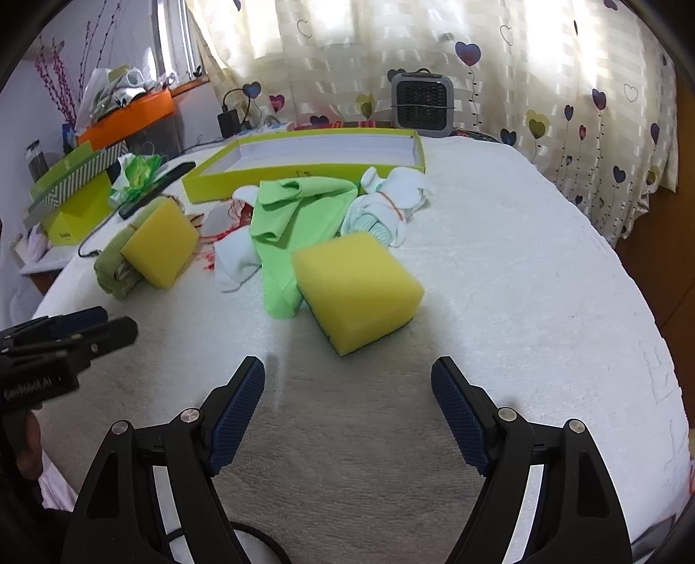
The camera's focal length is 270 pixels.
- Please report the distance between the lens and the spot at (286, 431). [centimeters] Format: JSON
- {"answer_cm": 10.8}
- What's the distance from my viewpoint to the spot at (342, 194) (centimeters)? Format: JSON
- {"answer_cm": 19.8}
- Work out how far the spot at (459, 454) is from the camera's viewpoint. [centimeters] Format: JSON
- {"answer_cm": 9.3}
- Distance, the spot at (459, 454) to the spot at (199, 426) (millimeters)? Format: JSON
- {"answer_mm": 103}
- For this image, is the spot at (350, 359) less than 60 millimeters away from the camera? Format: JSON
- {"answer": false}
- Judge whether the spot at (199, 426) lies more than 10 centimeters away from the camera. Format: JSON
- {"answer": false}
